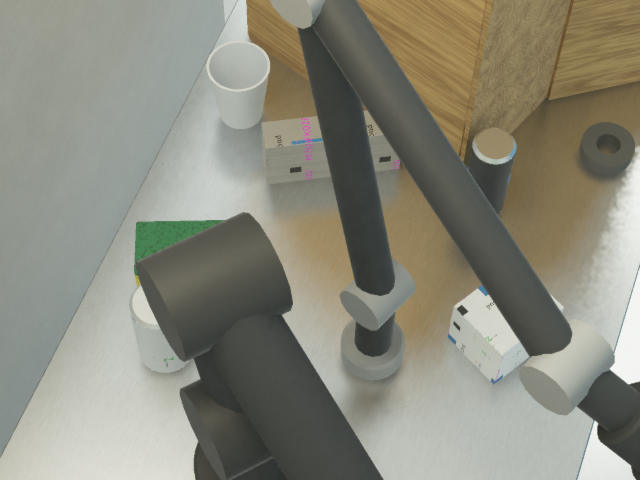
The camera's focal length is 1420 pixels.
How far away does the can located at (492,164) sit from the point where this was shot? Answer: The range from the camera to the can located at (492,164) is 1.70 m.
Work out which of the spot at pixel (182,299) and the spot at pixel (574,41) is closer to the camera. Answer: Checking the spot at pixel (182,299) against the spot at pixel (574,41), the one with less depth is the spot at pixel (182,299).
Find the distance between the can located at (492,164) and the cup located at (239,74). Answer: The vector from the can located at (492,164) to the cup located at (239,74) has a length of 0.38 m.
What depth does the camera see the cup located at (239,74) at? Answer: Looking through the camera, the cup located at (239,74) is about 1.87 m away.
